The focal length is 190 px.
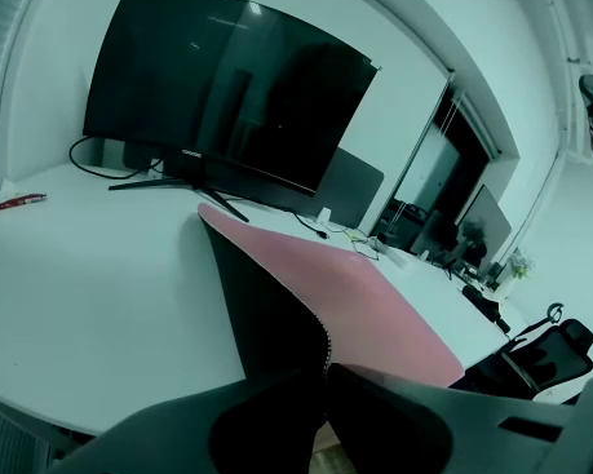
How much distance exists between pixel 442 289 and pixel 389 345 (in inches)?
21.88

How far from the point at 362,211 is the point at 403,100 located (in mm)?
614

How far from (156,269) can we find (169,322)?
8.7cm

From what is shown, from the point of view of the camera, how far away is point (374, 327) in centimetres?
26.2

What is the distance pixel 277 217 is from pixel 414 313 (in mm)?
443

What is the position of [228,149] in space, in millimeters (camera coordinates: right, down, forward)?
(-159, -206, 441)

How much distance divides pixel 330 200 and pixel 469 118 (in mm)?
1240

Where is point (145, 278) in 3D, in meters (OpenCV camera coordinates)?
(-0.181, 0.042, 0.203)

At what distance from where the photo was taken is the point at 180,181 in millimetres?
509

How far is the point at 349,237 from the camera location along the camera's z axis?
703mm

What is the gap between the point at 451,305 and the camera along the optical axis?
49.2 cm

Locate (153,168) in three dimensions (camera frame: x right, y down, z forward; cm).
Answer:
(-36.4, -18.4, 44.7)

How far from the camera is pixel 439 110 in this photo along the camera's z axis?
93.4cm

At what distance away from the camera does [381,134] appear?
83.5 centimetres

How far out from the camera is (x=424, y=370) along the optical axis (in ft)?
0.667

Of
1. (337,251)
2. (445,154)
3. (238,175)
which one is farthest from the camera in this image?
(445,154)

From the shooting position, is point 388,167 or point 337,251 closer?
point 337,251

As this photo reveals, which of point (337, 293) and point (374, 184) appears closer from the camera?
point (337, 293)

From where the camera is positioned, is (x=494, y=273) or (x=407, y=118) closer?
(x=407, y=118)

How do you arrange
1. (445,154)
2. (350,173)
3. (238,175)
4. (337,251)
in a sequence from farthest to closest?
1. (445,154)
2. (350,173)
3. (238,175)
4. (337,251)

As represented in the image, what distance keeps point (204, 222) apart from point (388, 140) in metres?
0.891

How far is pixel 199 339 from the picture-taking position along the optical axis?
0.166 meters

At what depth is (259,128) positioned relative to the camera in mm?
430
